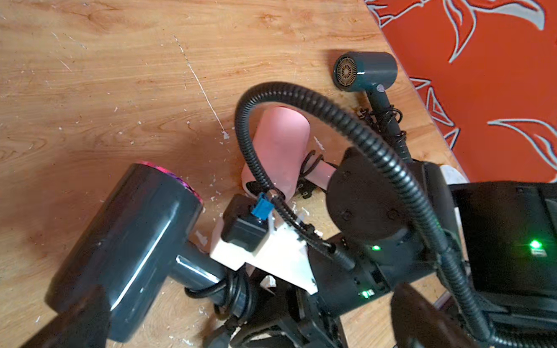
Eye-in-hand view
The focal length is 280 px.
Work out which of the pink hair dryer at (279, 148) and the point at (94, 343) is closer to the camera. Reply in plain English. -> Comparing how far the pink hair dryer at (279, 148) and the point at (94, 343) are from the camera, the nearer is the point at (94, 343).
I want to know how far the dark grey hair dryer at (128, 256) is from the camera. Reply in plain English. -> By my estimate, the dark grey hair dryer at (128, 256) is 19.8cm from the camera.
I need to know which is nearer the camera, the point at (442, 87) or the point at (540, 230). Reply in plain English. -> Weighing the point at (442, 87) against the point at (540, 230) for camera distance, the nearer is the point at (540, 230).
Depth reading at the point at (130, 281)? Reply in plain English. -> Measured from the camera, the point at (130, 281) is 19.9cm away.
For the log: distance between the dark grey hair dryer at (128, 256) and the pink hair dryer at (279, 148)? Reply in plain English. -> Between the dark grey hair dryer at (128, 256) and the pink hair dryer at (279, 148), the distance is 21.6cm.
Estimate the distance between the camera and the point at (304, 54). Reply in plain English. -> The point at (304, 54) is at a depth of 55.7cm.
